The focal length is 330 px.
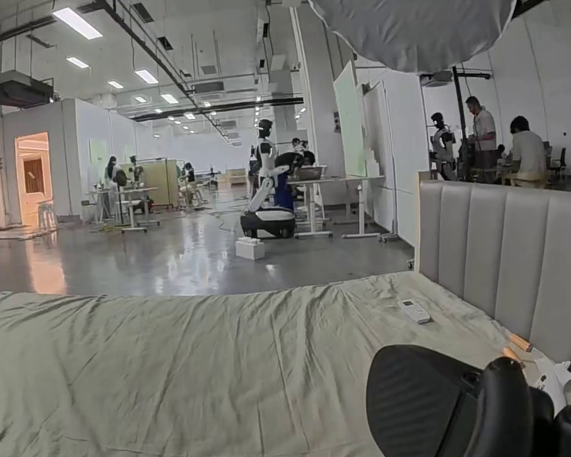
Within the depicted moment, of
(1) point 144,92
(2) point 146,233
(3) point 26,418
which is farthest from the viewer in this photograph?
(1) point 144,92

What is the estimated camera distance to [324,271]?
2.957 m

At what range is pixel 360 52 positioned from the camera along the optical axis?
50.61 inches

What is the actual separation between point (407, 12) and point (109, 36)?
736.4 centimetres

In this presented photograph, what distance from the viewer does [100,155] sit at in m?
6.841

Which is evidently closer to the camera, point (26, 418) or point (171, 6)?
point (26, 418)

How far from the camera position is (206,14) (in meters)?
6.774

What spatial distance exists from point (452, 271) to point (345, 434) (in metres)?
0.718

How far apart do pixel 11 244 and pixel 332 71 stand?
22.358 feet

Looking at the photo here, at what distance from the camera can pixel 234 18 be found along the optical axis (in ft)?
23.030

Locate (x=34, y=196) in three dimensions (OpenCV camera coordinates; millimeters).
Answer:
(-5754, -652, 6126)

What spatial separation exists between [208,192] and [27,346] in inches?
270.33

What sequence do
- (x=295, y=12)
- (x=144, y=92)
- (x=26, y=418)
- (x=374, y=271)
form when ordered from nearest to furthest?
(x=26, y=418) < (x=374, y=271) < (x=295, y=12) < (x=144, y=92)

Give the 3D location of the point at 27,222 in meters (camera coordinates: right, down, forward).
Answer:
(-5.824, -0.015, 5.991)

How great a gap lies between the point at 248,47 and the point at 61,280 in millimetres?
7290

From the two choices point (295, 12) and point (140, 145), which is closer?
point (295, 12)

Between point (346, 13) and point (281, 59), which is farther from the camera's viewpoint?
point (281, 59)

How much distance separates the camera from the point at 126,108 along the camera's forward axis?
697.8 cm

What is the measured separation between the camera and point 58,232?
5.426 m

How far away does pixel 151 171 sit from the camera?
22.792 ft

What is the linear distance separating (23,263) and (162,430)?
423.8cm

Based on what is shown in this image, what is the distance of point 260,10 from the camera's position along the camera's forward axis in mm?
6297

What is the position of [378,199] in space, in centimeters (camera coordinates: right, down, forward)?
(124.1, -35.0, 436.7)
